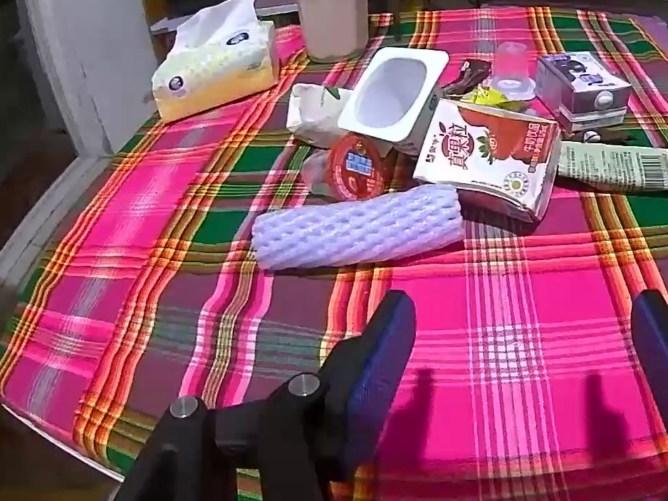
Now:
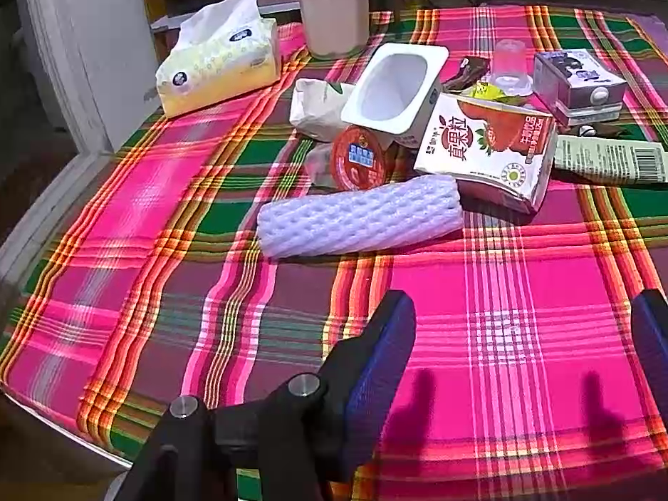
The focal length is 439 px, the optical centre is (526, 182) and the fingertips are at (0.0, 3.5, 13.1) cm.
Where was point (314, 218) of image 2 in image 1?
[310, 229]
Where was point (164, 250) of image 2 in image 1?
[159, 260]
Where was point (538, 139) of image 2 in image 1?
[542, 146]
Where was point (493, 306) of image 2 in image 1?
[496, 320]
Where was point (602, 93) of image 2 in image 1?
[606, 98]
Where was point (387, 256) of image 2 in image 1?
[386, 268]
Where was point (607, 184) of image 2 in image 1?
[612, 191]
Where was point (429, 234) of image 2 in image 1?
[429, 245]
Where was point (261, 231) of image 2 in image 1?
[256, 242]
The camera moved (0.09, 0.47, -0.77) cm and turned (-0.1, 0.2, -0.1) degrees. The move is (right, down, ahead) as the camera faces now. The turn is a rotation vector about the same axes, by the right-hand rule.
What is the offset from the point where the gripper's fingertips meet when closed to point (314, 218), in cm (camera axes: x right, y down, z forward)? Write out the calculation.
Same point in image 1: (310, 229)
Lens distortion: too large to triangulate
Estimated depth ≈ 20.9 cm
Right of the camera ≈ -11.0 cm
Down from the camera ≈ 1.9 cm
Offset = (right, down, depth) − fingertips = (-11.0, 1.9, 20.9) − (0.0, 3.5, 13.1) = (-11.0, -1.6, 7.8) cm
Between the fingers? no
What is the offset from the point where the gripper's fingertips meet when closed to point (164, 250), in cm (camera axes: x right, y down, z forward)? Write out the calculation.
Same point in image 1: (159, 260)
Lens distortion: too large to triangulate
Estimated depth ≈ 20.9 cm
Right of the camera ≈ -23.4 cm
Down from the camera ≈ 4.4 cm
Offset = (right, down, depth) − fingertips = (-23.4, 4.4, 20.9) − (0.0, 3.5, 13.1) = (-23.4, 0.9, 7.8) cm
Between the fingers? no
